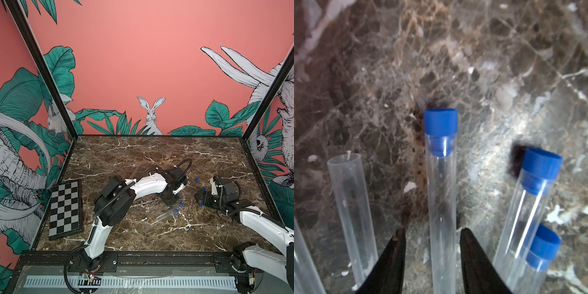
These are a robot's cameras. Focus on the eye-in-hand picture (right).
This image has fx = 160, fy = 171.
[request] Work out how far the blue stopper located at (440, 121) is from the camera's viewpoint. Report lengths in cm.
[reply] approximately 7.0 centimeters
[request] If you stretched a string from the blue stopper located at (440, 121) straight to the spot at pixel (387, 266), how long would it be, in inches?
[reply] approximately 2.3 inches
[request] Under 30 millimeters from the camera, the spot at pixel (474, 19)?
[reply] no
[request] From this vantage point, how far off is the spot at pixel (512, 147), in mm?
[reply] approximately 92 millimeters
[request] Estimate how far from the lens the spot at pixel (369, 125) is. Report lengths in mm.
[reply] approximately 83 millimeters
